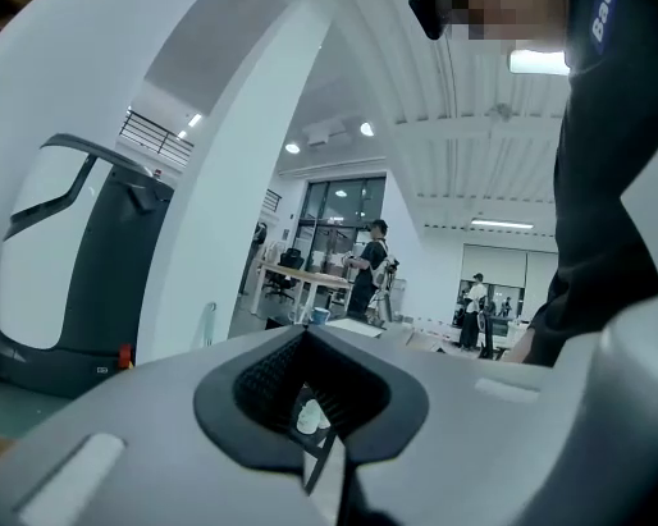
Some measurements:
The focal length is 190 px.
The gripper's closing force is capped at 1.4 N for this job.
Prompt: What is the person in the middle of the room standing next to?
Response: They are standing next to a table with a light wooden edge.

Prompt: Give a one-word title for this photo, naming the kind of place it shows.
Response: Workshop

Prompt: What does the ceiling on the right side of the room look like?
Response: It is pale and ribbed with long parallel ridges.

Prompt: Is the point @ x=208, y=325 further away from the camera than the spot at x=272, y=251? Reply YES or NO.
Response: NO.

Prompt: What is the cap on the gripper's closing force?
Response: The closing force is capped at 1.4 N.

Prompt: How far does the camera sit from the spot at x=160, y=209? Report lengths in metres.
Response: Roughly 0.59m.

